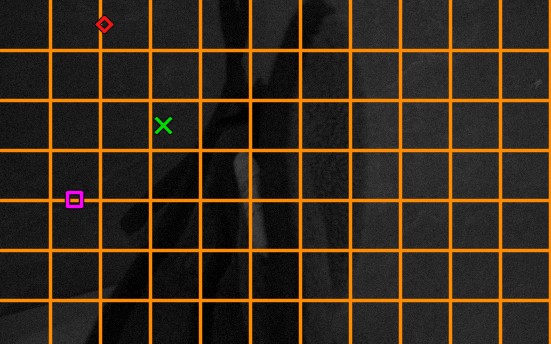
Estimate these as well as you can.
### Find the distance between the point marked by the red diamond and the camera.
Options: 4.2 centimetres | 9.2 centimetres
9.2 centimetres

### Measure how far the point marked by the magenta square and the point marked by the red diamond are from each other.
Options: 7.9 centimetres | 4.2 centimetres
7.9 centimetres

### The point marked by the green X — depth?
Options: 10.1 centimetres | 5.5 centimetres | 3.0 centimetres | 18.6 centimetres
10.1 centimetres

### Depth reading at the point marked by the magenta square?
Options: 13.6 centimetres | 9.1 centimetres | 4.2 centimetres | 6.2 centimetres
9.1 centimetres

